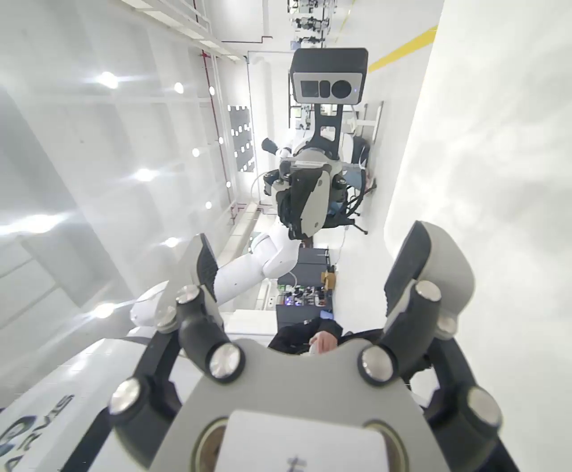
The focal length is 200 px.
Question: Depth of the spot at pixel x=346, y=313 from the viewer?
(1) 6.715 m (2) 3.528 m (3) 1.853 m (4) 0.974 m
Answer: (2)

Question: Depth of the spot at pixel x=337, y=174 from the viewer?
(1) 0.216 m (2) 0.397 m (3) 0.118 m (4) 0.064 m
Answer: (1)

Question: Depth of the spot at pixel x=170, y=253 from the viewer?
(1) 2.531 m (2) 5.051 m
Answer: (2)

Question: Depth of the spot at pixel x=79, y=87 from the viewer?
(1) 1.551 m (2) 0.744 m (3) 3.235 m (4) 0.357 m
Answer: (3)

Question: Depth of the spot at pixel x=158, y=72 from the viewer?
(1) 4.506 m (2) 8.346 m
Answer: (1)

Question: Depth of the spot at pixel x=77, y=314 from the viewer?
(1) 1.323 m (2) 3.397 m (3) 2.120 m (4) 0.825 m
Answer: (2)

